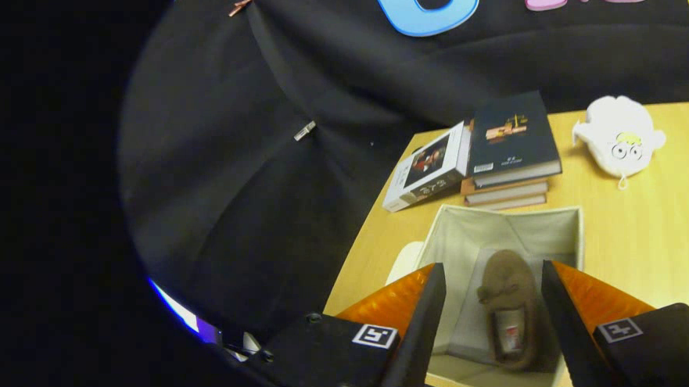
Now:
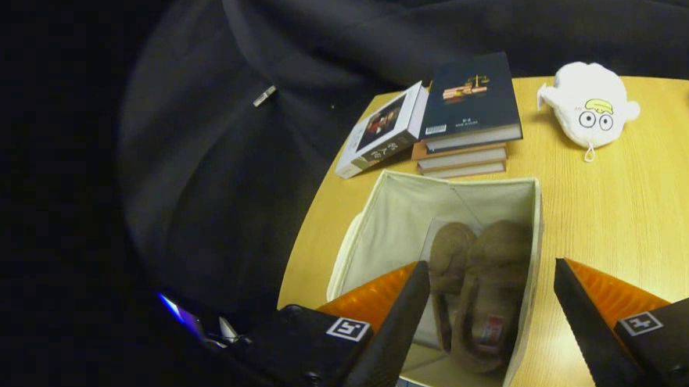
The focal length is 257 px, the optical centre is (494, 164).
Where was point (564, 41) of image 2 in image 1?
[589, 74]
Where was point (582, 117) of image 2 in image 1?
[614, 150]
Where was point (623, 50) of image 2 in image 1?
[644, 76]
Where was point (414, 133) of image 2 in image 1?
[462, 171]
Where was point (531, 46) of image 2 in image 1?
[560, 81]
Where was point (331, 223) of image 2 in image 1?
[380, 253]
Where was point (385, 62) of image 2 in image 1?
[424, 101]
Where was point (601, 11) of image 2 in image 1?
[621, 42]
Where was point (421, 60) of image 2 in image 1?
[459, 100]
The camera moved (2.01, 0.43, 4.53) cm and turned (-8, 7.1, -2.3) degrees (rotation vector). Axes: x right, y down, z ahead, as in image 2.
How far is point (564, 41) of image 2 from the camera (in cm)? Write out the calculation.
Same point in image 1: (589, 74)
Lens distortion: too large to triangulate
Estimated depth ≈ 63.0 cm
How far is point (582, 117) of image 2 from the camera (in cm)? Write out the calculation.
Same point in image 1: (614, 150)
Lens distortion: too large to triangulate
Estimated depth ≈ 42.4 cm
